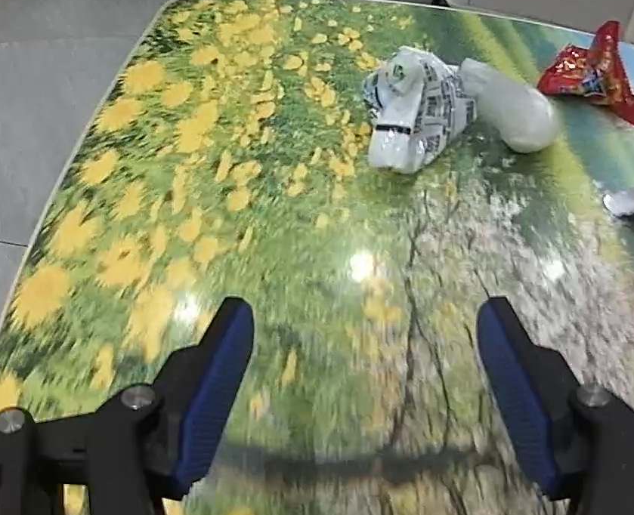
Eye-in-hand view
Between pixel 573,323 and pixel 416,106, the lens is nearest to pixel 573,323.
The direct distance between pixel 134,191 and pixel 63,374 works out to 10.2 cm.
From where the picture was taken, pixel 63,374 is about 16.5 cm away.
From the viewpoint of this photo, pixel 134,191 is 22.6 cm away.
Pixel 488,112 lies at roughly 22.6 cm from the camera.
